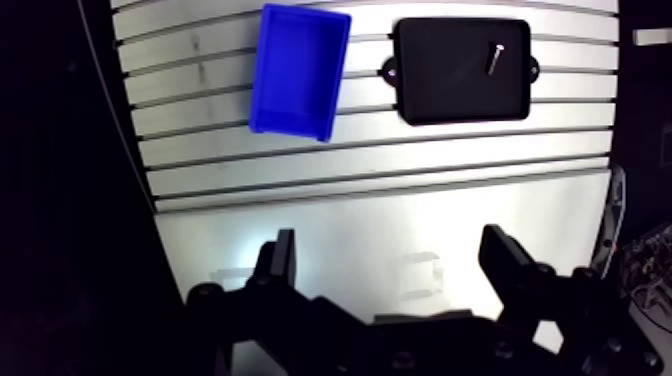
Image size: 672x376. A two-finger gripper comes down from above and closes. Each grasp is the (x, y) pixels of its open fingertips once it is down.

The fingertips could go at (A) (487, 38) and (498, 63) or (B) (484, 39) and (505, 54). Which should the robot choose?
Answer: B

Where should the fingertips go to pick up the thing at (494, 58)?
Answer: [[480, 49], [504, 57]]

